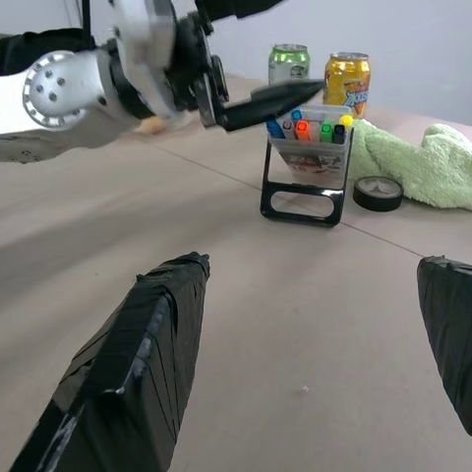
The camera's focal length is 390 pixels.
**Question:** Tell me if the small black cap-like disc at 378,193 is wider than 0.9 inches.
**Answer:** yes

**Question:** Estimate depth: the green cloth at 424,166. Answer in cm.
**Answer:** 37.7 centimeters

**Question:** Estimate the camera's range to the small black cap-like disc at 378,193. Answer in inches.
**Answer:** 14.7 inches

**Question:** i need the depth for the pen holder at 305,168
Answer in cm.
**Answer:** 38.6 centimeters

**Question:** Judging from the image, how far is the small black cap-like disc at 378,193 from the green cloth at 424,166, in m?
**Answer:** 0.053 meters

